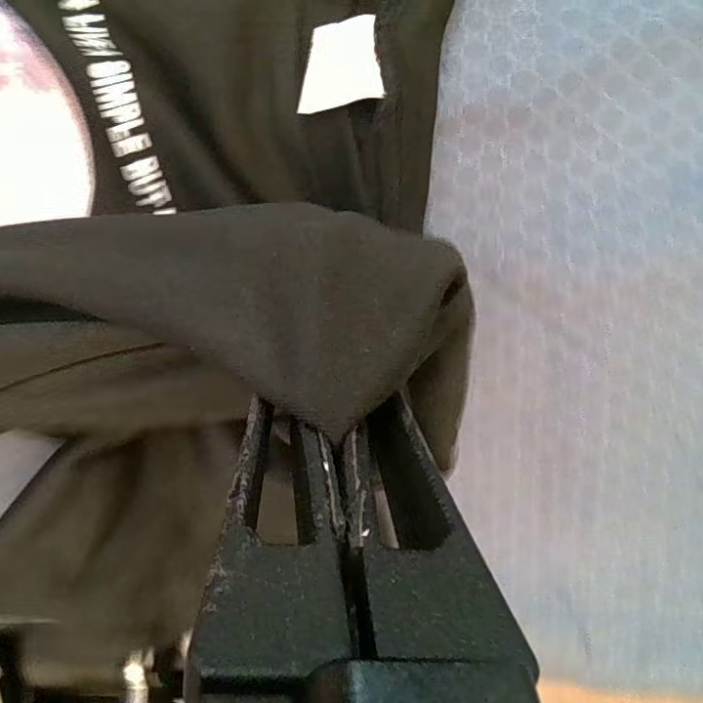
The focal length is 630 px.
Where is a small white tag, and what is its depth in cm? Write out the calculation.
Location: (341, 62)
Opposite edges: (306, 68), (377, 59)
Span in the image = sqrt((377 - 306)^2 + (68 - 59)^2) = 72 px
Physical span: about 2.1 cm
Depth = focal length * physical span / span in the image = 630 * 2.1 / 72 = 18.4 cm
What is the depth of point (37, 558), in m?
0.224
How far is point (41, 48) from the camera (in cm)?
20.3
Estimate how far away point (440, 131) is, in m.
0.191
